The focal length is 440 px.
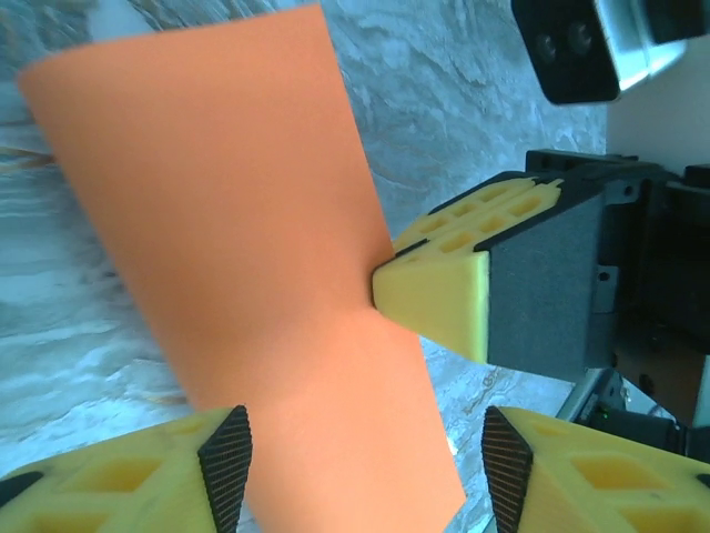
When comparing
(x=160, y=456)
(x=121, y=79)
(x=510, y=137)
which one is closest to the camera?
(x=160, y=456)

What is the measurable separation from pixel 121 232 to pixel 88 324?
3.0 centimetres

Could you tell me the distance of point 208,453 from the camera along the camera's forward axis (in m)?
0.074

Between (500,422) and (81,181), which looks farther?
(81,181)

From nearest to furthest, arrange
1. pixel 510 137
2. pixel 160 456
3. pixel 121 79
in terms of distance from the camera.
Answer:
1. pixel 160 456
2. pixel 121 79
3. pixel 510 137

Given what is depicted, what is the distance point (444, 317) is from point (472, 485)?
0.189 metres

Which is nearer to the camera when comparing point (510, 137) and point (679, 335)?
point (679, 335)

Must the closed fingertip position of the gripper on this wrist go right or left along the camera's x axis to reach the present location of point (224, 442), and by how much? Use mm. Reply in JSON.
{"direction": "left", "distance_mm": 27}

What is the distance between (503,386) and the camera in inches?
11.66

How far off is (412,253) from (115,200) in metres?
0.084

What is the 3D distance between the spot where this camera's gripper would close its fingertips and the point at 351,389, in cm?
4.7

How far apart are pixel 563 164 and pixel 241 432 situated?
0.141 m

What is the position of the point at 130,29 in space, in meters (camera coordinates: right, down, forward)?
(-0.069, -0.071, 0.129)

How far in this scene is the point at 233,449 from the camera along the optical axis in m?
0.086

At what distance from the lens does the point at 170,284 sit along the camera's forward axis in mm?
115

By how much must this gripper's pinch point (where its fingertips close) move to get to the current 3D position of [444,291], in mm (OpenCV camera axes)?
(23, -28, 31)

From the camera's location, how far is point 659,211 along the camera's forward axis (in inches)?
4.83

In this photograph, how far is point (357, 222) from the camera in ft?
0.445

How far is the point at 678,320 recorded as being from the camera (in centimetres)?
12.0

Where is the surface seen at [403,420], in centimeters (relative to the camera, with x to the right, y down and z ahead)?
(1.5, 5.4, 15.3)

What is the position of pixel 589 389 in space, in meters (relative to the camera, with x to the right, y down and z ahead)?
(0.222, 0.118, 0.419)

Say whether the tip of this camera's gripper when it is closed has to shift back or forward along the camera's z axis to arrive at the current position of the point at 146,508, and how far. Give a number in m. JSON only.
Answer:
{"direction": "back", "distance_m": 0.037}

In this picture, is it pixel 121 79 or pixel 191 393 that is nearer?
pixel 121 79

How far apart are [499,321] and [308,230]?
60mm

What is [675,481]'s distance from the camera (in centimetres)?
6.0

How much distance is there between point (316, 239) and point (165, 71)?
0.186ft

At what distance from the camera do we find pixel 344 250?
13.4cm
